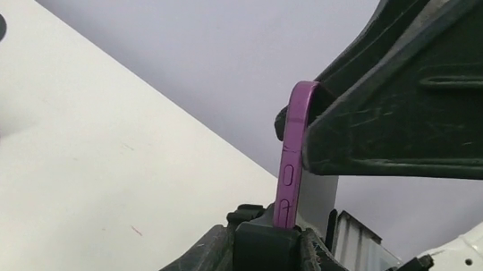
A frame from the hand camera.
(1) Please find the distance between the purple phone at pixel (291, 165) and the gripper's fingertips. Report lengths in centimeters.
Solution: 3 cm
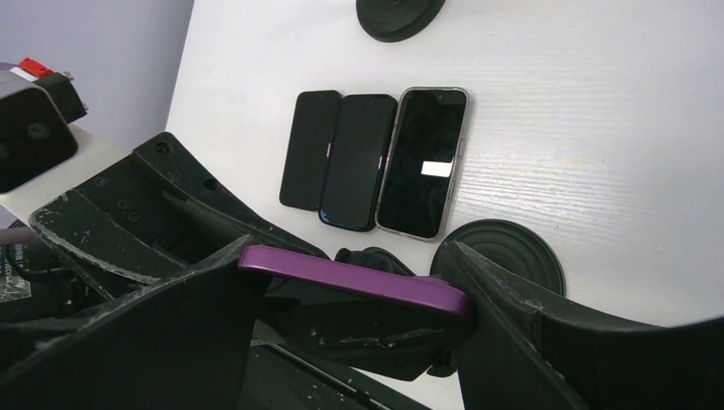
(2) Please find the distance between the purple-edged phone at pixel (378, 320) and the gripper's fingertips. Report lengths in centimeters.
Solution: 4 cm
